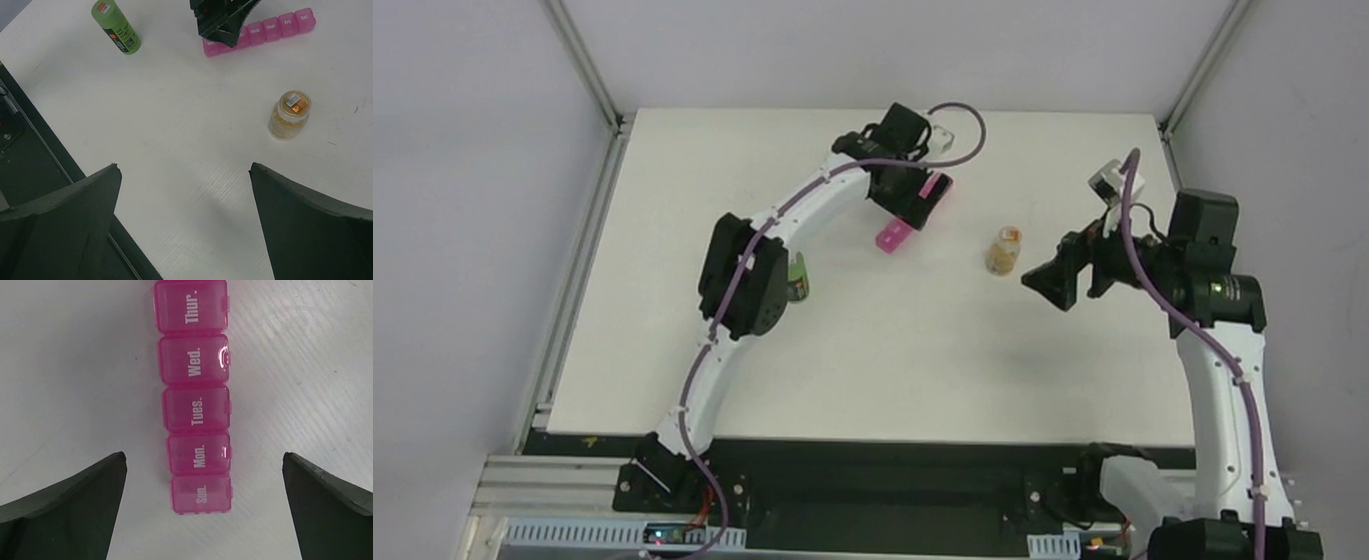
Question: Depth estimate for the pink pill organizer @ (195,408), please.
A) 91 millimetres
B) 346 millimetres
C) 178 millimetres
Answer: C) 178 millimetres

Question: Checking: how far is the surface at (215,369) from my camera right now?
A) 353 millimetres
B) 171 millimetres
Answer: B) 171 millimetres

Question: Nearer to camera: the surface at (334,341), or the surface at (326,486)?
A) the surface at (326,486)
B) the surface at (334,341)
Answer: A) the surface at (326,486)

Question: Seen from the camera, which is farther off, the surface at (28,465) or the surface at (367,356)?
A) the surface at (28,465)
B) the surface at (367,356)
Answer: A) the surface at (28,465)

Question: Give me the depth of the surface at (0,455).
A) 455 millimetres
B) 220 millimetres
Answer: B) 220 millimetres

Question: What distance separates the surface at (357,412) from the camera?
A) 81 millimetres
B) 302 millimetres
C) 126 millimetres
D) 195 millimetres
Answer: D) 195 millimetres

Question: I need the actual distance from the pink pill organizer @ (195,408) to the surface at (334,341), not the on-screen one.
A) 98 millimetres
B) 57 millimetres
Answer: A) 98 millimetres

